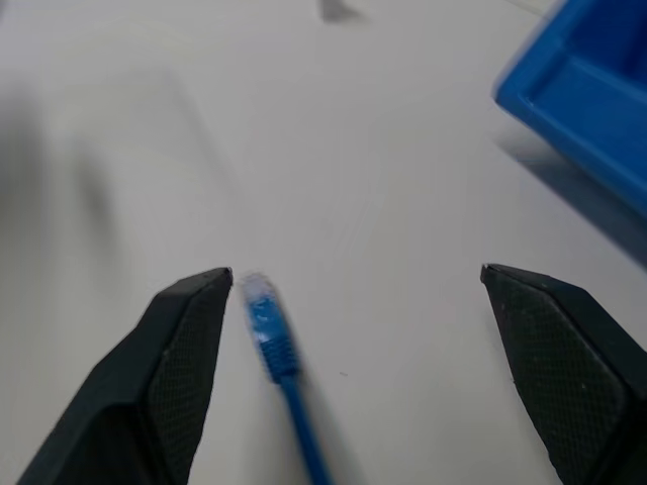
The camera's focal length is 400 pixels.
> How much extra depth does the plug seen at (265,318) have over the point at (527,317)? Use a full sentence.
From the camera, the plug seen at (265,318) is more distant than the point at (527,317) by 6.6 cm.
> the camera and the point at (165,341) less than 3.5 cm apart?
Nope.
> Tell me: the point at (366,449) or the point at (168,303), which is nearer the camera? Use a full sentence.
Of the point at (366,449) and the point at (168,303), the lower depth value goes to the point at (168,303).
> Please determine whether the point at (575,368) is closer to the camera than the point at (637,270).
Yep.
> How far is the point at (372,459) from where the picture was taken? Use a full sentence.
The z-distance from the camera to the point at (372,459) is 12.4 cm.
